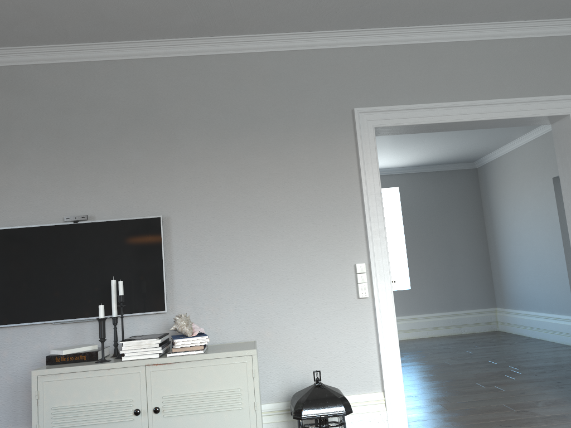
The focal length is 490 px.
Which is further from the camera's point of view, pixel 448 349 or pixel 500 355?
pixel 448 349

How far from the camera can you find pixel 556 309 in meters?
6.35

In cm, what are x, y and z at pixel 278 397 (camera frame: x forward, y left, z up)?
(307, 4, -116)

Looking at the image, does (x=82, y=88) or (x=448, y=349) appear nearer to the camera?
(x=82, y=88)

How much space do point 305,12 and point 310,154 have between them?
89 cm

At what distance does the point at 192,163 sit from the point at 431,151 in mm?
4800

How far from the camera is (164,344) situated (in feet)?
8.96

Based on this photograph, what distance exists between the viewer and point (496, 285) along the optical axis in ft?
25.9

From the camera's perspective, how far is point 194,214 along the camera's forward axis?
3.20m

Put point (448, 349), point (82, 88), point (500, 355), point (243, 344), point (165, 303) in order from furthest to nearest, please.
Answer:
point (448, 349)
point (500, 355)
point (82, 88)
point (165, 303)
point (243, 344)

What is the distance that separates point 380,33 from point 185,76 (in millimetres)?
1358

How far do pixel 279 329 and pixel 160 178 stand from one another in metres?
1.23

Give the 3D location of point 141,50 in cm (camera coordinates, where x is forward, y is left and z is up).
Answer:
(330, 96, 107)

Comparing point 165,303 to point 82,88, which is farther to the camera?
point 82,88

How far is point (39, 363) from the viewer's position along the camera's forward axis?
3.02 m

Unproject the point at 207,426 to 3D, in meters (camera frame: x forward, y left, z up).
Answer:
(2.53, 0.40, -1.10)

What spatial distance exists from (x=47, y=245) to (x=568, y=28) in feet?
12.5

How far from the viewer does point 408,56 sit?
11.3 ft

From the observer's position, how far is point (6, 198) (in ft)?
10.3

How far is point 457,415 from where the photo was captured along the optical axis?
366 centimetres

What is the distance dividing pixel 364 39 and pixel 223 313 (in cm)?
207

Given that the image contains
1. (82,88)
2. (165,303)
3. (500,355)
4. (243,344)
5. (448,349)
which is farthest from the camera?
(448,349)

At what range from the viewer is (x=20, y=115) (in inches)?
127
